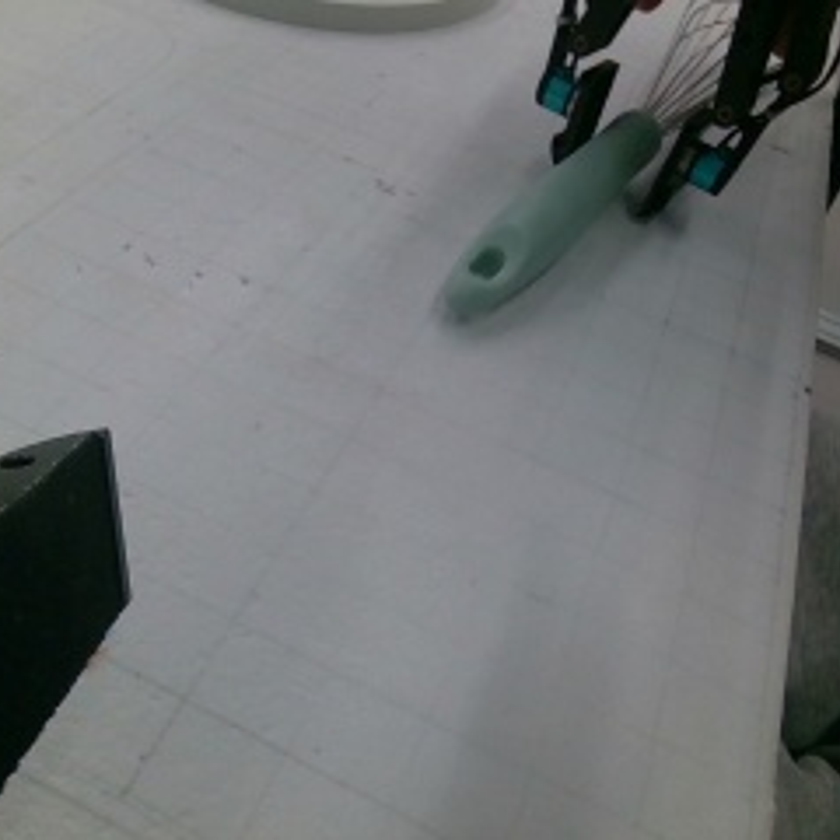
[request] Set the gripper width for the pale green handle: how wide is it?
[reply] 24 mm
